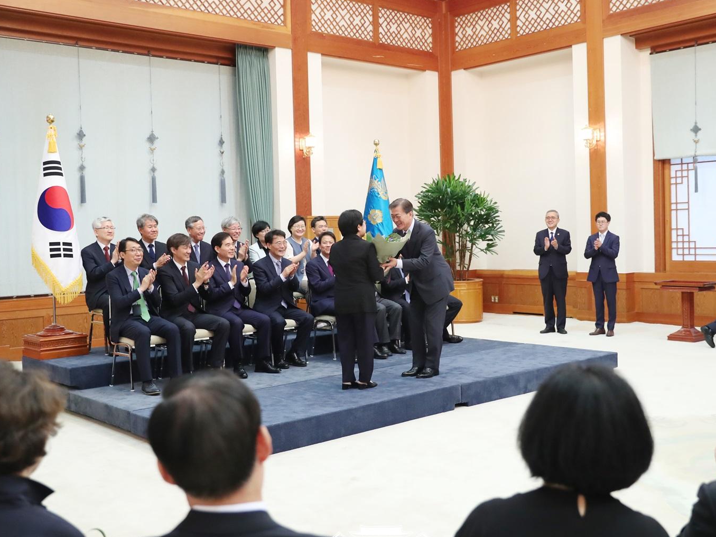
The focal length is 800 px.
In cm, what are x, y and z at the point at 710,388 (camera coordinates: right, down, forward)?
(262, 89, 584)

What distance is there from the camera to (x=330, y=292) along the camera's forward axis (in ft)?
23.1

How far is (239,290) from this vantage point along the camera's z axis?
6.48m

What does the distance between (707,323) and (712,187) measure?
1.60 metres

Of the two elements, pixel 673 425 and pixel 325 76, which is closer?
pixel 673 425

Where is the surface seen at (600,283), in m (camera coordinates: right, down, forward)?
(2.74, 0.17, 8.93)

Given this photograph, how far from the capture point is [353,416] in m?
4.88

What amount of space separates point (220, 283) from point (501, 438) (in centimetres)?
260

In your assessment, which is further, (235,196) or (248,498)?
(235,196)

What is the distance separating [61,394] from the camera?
57.7 inches

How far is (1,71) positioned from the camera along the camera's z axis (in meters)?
7.96

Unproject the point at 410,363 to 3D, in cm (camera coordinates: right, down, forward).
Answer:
(44, 80, 664)

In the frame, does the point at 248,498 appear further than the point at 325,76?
No

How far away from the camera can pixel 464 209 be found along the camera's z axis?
10.0m

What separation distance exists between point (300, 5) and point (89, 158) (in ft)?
10.7

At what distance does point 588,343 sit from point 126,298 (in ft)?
15.7

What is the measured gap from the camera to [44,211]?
667 cm

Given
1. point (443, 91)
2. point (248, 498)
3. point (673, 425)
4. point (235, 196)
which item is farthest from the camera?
point (443, 91)

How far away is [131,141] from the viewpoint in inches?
347

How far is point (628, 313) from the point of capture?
32.1 feet

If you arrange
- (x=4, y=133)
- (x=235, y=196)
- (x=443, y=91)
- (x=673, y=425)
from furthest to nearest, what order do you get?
1. (x=443, y=91)
2. (x=235, y=196)
3. (x=4, y=133)
4. (x=673, y=425)

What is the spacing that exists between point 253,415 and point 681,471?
128 inches

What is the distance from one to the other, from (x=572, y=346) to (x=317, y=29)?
5052 mm
